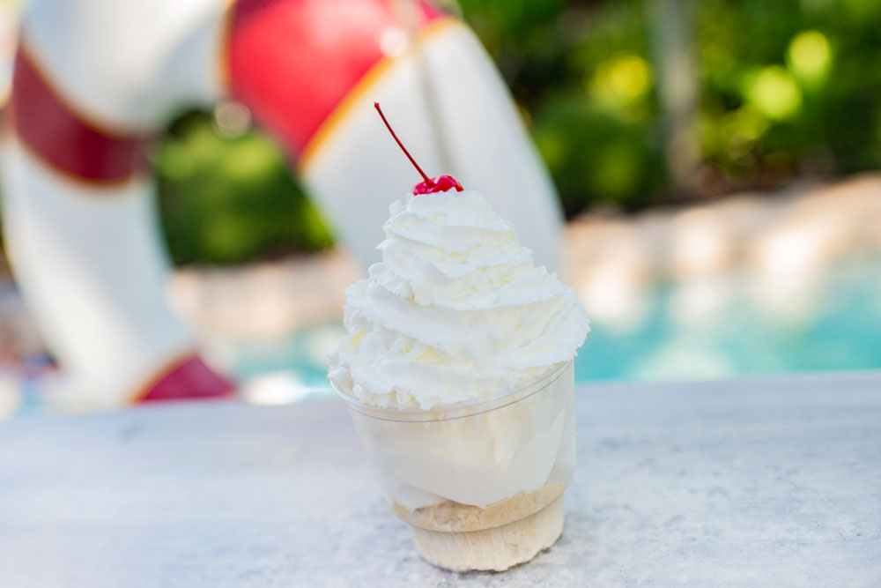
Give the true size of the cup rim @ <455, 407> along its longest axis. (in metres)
About 0.083 metres.
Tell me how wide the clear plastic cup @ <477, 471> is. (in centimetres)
About 7.6 centimetres.
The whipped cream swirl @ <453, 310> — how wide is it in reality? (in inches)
About 3.7 inches.
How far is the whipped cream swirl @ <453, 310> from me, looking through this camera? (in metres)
About 0.454 metres.
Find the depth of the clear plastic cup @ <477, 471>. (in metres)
About 0.453 metres.
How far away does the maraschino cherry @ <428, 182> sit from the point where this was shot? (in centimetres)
About 48.5 centimetres.
